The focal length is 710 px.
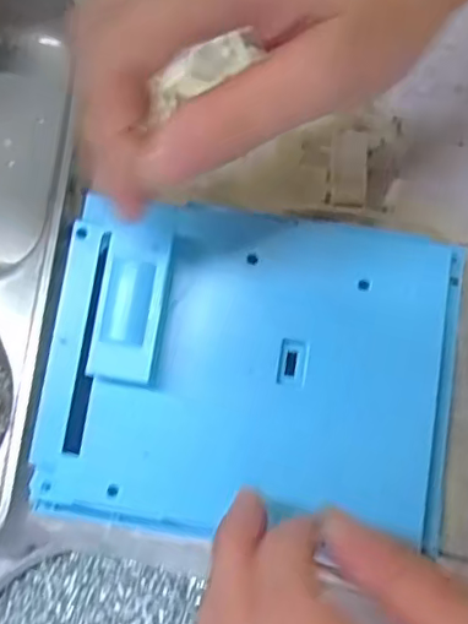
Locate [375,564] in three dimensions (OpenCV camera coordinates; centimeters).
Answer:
(4.2, 7.5, 21.6)

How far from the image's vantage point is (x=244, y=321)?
0.916 ft

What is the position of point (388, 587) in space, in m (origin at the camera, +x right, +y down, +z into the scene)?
(0.045, 0.081, 0.212)

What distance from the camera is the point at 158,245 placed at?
0.874 ft

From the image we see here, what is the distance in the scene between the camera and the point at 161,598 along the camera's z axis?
1.001 ft

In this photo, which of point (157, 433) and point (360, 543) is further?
point (157, 433)

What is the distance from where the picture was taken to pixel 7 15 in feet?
1.22

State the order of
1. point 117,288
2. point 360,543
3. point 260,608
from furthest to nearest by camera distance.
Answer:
point 117,288
point 360,543
point 260,608

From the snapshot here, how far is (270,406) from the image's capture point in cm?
27.4

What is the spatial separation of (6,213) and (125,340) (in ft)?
0.44

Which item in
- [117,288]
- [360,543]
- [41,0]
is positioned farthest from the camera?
[41,0]

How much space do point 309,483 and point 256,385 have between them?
4.1 cm

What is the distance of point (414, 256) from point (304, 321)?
0.166 ft

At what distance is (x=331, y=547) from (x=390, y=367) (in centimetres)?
8.4

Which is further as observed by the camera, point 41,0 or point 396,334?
point 41,0

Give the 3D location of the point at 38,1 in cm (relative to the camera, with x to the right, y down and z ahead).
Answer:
(-10.2, -16.1, 36.3)

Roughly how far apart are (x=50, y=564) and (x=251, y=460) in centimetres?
11.0

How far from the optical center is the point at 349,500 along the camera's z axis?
266mm

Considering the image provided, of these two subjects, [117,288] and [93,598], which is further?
[93,598]

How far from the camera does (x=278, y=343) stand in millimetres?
278

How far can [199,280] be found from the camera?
281 mm

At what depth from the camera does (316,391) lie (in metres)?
0.28

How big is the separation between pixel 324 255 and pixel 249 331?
0.04 metres
